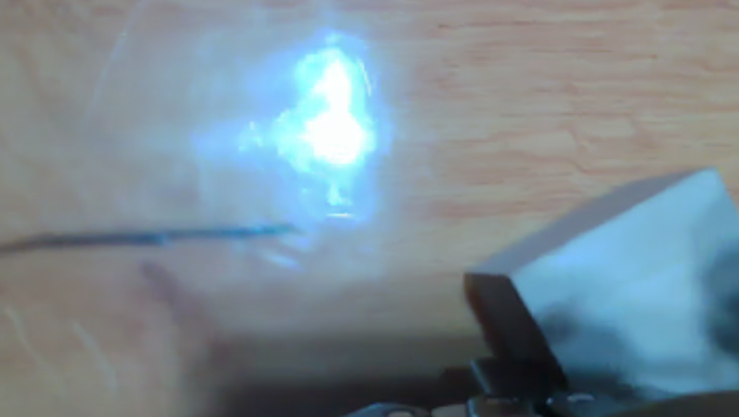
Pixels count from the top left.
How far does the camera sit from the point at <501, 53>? Roughly 25.0 cm
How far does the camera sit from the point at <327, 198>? Roughly 24.4 cm
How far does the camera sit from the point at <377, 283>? Roughly 24.4 cm
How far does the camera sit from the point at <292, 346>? Roughly 24.2 cm
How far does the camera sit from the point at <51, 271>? Roughly 23.6 cm
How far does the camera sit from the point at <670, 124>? Roughly 25.4 cm
